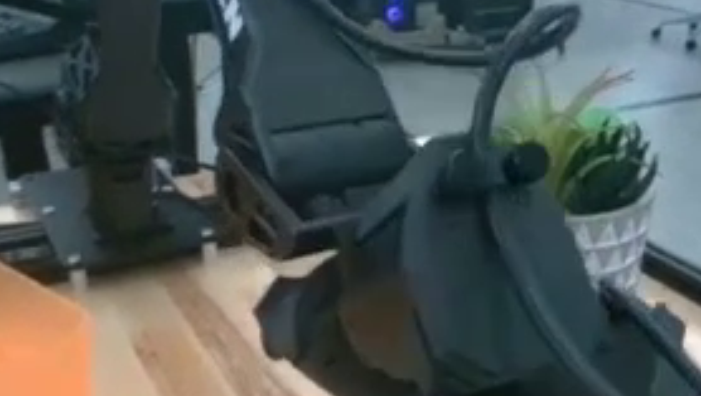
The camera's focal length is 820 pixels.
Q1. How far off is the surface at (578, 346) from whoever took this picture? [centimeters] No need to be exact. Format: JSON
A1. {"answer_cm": 23}

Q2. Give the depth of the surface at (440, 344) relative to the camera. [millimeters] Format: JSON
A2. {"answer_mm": 227}

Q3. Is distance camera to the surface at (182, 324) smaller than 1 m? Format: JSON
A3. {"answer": true}

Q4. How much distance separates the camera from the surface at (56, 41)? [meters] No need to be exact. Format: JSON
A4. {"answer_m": 1.04}

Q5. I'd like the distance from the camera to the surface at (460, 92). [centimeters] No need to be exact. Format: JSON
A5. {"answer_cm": 401}

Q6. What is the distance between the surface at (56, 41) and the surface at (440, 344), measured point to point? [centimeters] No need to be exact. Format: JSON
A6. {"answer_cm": 93}

